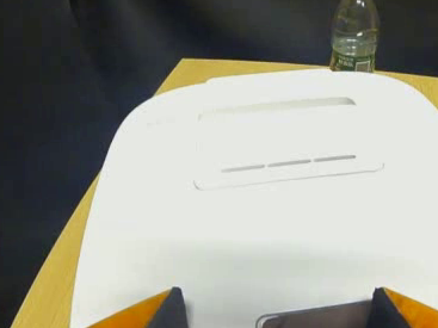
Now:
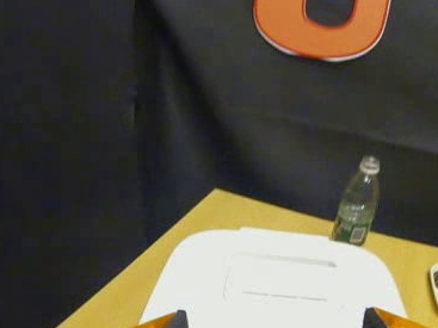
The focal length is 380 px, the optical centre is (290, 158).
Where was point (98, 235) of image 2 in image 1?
[74, 153]
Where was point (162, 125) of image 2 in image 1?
[108, 12]
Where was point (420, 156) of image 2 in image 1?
out of view
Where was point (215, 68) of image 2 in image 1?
out of view
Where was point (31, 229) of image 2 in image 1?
out of view
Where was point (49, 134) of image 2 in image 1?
out of view
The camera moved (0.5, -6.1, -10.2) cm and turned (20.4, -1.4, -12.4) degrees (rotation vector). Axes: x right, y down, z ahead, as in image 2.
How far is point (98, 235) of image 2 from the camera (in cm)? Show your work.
Same point in image 1: (74, 153)
Lens distortion: too large to triangulate
Depth by eye: about 75.4 cm
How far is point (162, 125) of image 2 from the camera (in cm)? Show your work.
Same point in image 1: (108, 12)
Lens distortion: too large to triangulate
Depth by eye: about 78.5 cm
